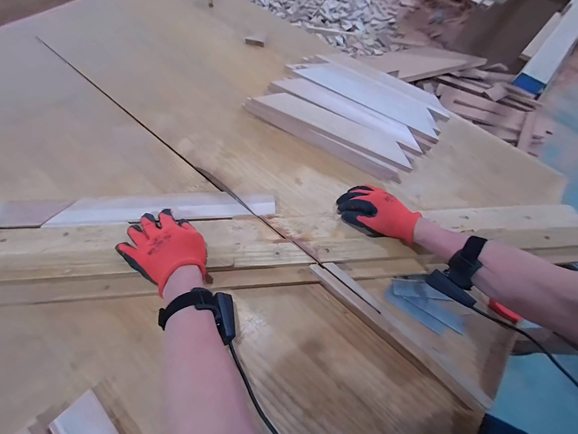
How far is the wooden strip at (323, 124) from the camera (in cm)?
56.0
